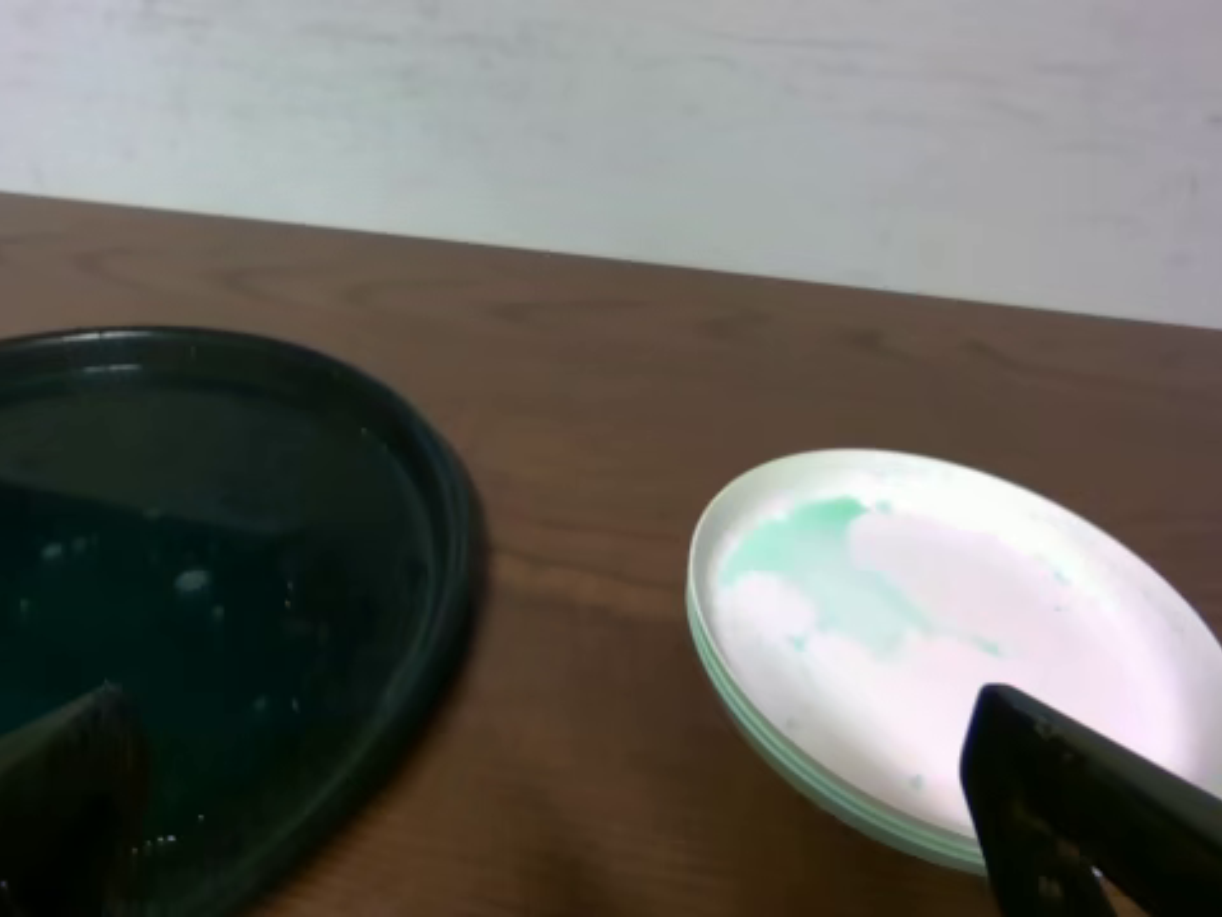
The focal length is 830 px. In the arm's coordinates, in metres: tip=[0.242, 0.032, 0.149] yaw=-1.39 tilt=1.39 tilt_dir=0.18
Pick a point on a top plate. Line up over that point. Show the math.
Top plate: at (958, 635)
Spot straight below the gripper: below the image
Offset right in the image: about 0.158 m
Offset up in the image: about 0.163 m
Image right, in the arm's axes = (cos(yaw), sin(yaw)) = (cos(-1.39), sin(-1.39)) = (0.180, -0.984)
Image up, in the arm's axes = (-sin(yaw), cos(yaw)) = (0.984, 0.180)
Move = offset right * image right + offset up * image up = 0.158 * (0.180, -0.984) + 0.163 * (0.984, 0.180) = (0.189, -0.126) m
New position = tip + move = (0.242, 0.032) + (0.189, -0.126) = (0.431, -0.094) m
Length of the move = sqrt(0.189^2 + (-0.126)^2) = 0.227 m
Lined up before the move (within 0.02 m)? 0.227 >= 0.02, so no
